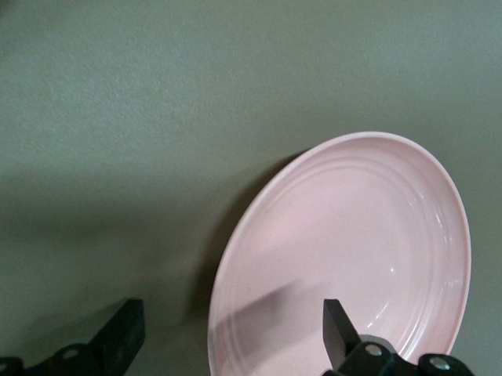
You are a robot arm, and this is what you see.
**Question:** How far left/right, up/down and in/out from the fingertips is the pink plate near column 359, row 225? [mm] Use a full sentence.
**Answer:** To touch the pink plate, the robot must shift its gripper 80 mm to the right, 37 mm up and 40 mm forward.

